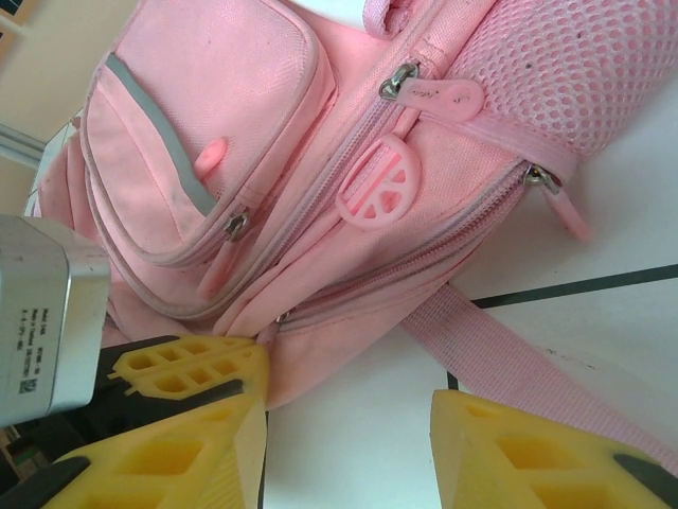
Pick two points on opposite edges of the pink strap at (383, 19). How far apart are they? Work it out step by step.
Actual size ~ 1.8 cm
Edge pixels: (363, 19), (408, 19)
Size in the image = 408 - 363 = 45 px
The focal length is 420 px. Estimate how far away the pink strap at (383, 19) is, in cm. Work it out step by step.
Depth = focal length * actual size / size in the image = 420 * 1.8 / 45 = 16.8 cm
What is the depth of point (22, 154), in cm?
75.1
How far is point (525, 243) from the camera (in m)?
0.15
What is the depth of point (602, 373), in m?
0.13
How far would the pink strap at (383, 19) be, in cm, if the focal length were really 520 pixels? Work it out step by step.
Depth = focal length * actual size / size in the image = 520 * 1.8 / 45 = 20.8 cm
